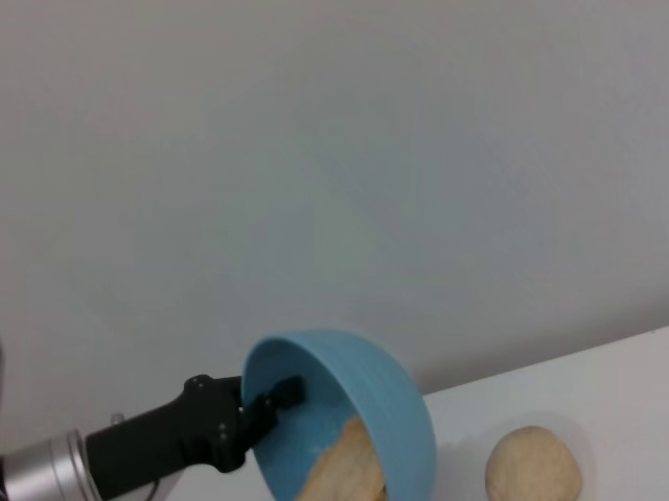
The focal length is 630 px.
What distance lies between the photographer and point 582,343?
1.731ft

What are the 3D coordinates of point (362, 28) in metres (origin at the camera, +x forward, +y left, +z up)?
(0.448, -0.014, 0.158)

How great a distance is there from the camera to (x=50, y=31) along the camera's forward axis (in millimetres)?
546

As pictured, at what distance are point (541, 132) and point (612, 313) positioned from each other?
6.40 inches

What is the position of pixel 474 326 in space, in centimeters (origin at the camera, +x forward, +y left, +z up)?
(56.5, -11.8, -6.6)

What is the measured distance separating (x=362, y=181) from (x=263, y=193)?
0.325 ft

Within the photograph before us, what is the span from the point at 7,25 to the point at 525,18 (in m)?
0.439

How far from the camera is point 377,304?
1.952 feet

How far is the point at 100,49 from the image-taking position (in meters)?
0.540

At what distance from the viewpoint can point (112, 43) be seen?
0.533 meters

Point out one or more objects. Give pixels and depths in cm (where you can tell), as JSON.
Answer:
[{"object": "bread", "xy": [346, 473]}, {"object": "bowl", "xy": [394, 418]}, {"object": "small beige ball", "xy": [532, 471], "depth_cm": 38.2}]

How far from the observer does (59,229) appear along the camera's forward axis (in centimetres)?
69.9

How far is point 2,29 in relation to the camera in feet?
1.846

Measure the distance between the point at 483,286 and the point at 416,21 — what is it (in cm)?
22.4

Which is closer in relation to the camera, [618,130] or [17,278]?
[618,130]

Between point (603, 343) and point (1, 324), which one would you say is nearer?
point (603, 343)

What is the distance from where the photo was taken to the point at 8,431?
1.048 meters

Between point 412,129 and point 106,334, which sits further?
point 106,334
